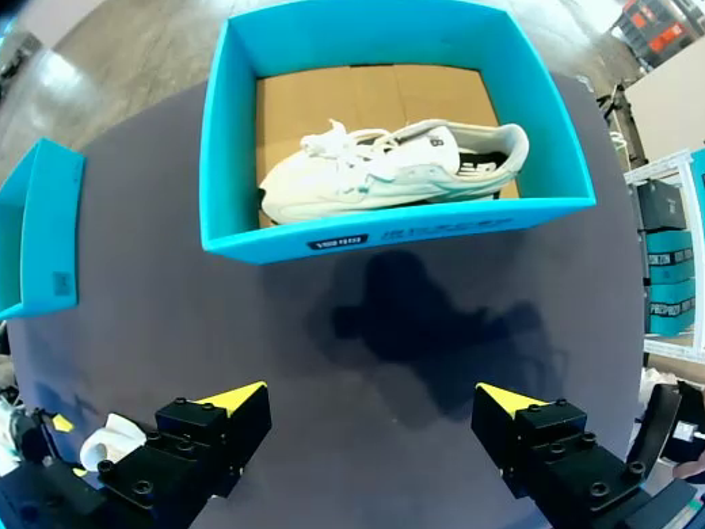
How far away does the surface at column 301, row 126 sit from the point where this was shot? 13.9 inches.
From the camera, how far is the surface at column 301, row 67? 13.7 inches.
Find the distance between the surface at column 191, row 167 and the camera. 14.1 inches.
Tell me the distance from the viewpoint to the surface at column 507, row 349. 13.1 inches.
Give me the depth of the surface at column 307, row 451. 12.8 inches.
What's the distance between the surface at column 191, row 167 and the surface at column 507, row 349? 20.4 inches.
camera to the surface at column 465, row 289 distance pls 13.4 inches.
